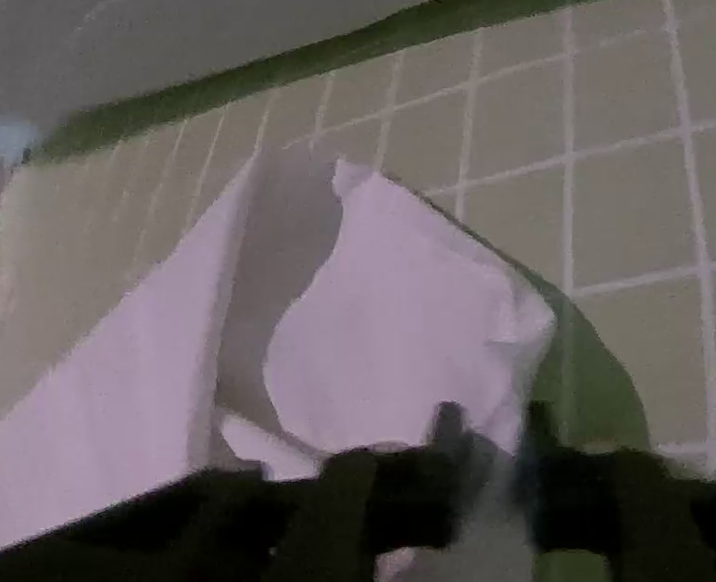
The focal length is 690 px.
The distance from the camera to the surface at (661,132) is 0.175 meters.
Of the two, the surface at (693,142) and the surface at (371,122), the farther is the surface at (371,122).
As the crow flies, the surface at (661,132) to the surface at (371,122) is 0.115 meters.
